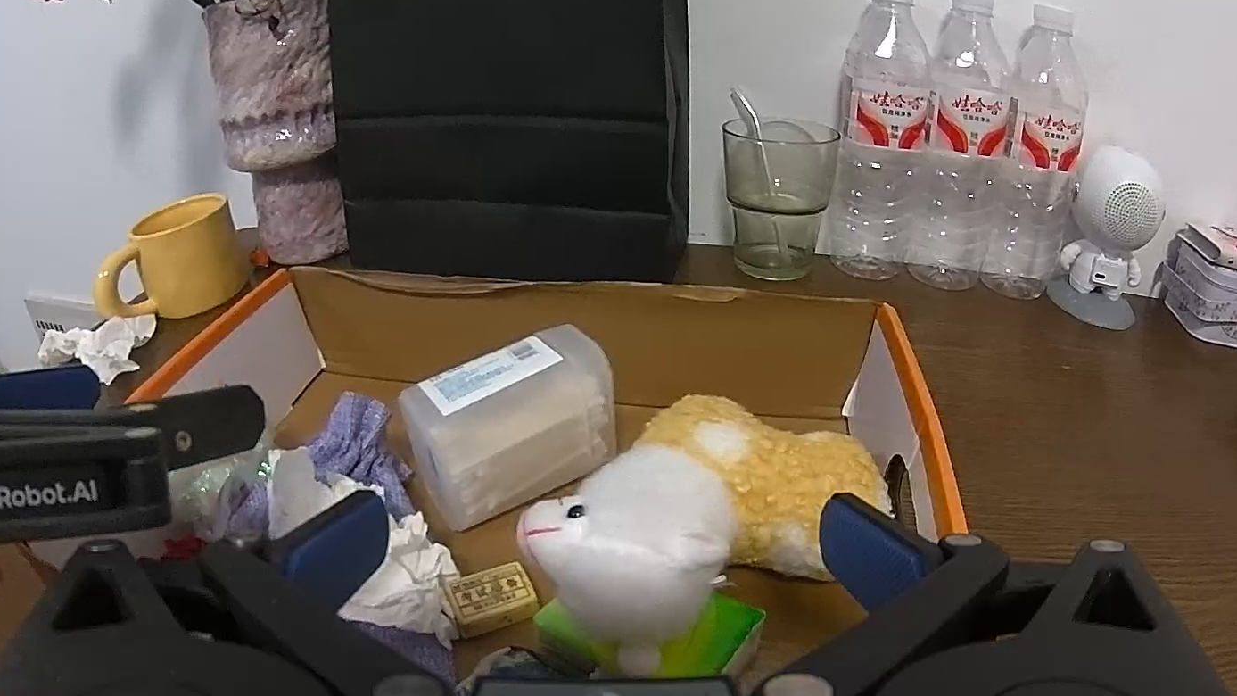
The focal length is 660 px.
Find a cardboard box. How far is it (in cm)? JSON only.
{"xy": [810, 363], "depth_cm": 31.8}
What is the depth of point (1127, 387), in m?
0.344
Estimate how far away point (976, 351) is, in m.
0.390
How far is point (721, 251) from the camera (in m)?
0.528
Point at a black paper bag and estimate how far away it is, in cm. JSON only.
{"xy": [513, 4], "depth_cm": 38.2}
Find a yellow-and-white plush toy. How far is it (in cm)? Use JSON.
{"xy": [780, 476], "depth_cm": 22.3}
